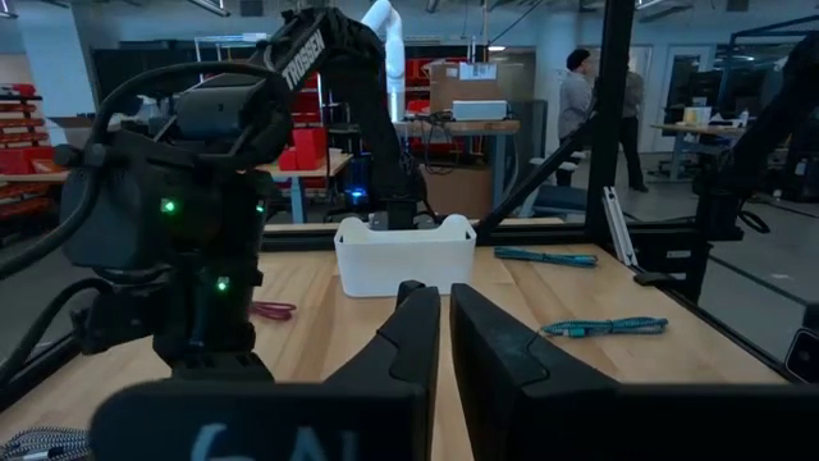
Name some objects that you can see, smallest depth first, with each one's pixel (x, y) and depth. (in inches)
teal cable bundle: [627, 325], 18.9 in
white plastic bin: [371, 263], 21.6 in
teal cable bundle: [500, 252], 28.3 in
white box: [461, 109], 96.5 in
cardboard box: [466, 191], 100.9 in
cardboard box: [449, 82], 101.1 in

